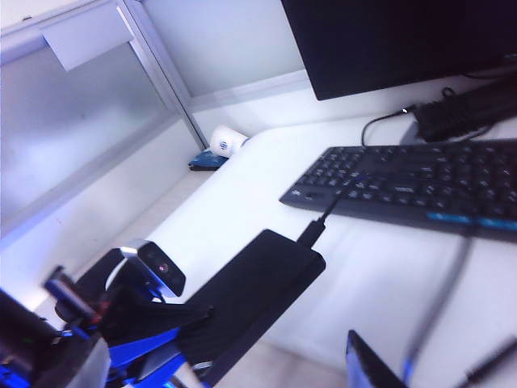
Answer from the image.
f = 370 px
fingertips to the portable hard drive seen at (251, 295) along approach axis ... 13 cm
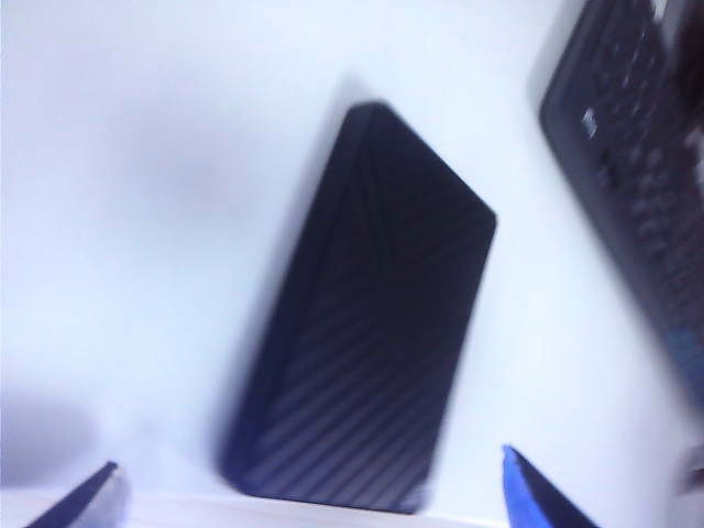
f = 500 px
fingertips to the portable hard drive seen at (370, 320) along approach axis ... 6 cm
